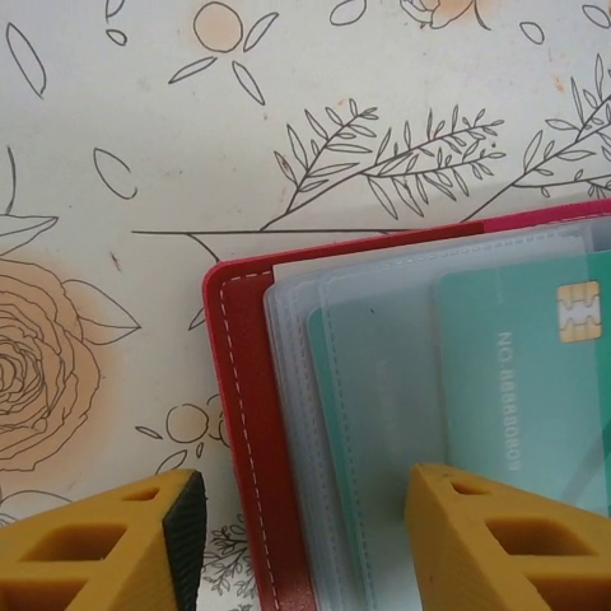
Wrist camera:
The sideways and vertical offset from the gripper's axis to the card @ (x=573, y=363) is 0.05 meters right and 0.02 meters up.
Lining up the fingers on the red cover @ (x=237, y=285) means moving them 0.01 meters left and 0.04 meters up.
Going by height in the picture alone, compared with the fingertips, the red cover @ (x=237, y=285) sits higher.
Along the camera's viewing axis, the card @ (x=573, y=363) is 0.09 meters out.
